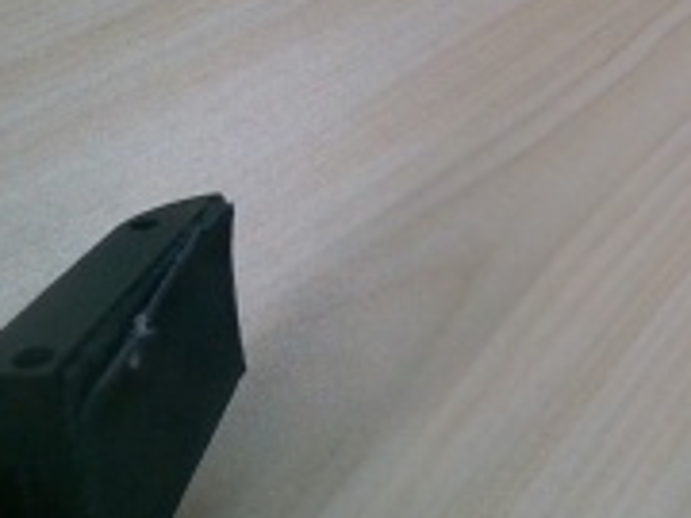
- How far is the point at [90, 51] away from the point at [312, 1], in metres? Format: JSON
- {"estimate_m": 0.044}
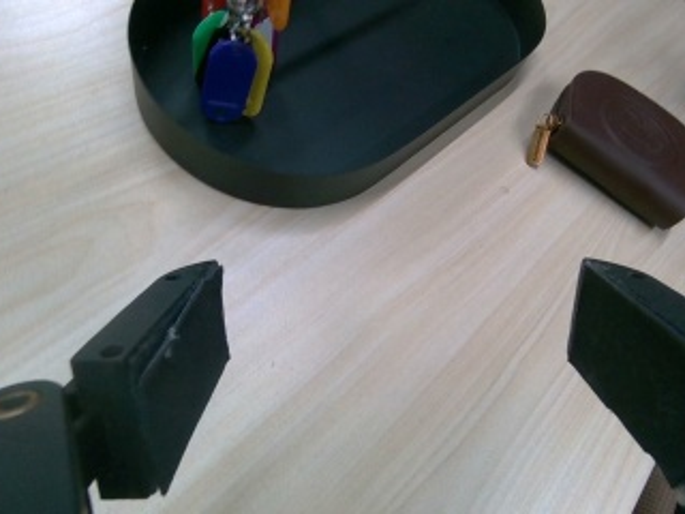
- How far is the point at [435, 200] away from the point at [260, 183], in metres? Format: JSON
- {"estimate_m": 0.102}
